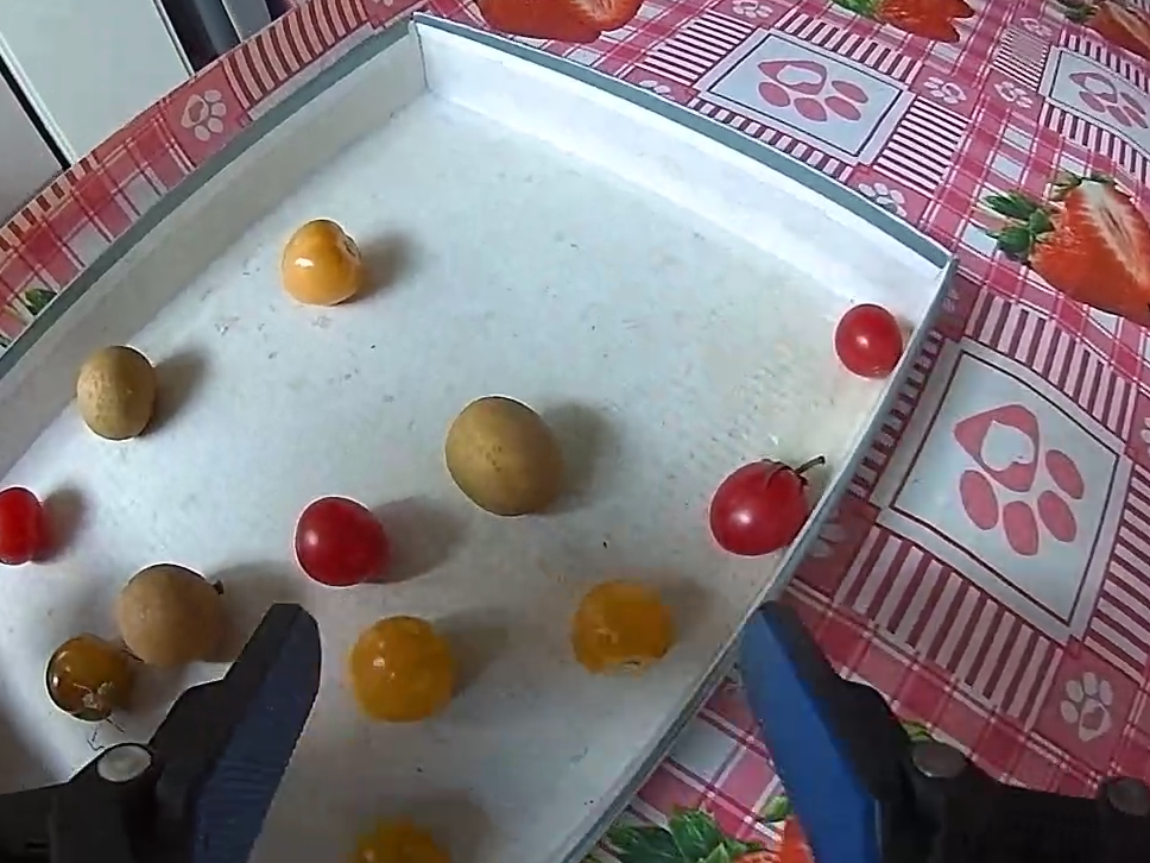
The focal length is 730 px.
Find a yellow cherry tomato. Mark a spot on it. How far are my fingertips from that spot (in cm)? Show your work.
Where the fingertips would meet: at (534, 629), depth ≈ 12.9 cm
Yellow cherry tomato: at (398, 659), depth ≈ 14.6 cm
Ahead = object depth - fingertip depth = 14.6 - 12.9 = 1.7 cm
Right of the fingertips ≈ -2.8 cm
Down from the fingertips ≈ 1.2 cm
Total distance = √(ahead² + right² + down²) = √(1.7² + (-2.8)² + 1.2²) = 3.5 cm
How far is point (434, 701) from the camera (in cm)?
14.9
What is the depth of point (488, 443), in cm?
16.5
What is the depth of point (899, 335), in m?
0.181
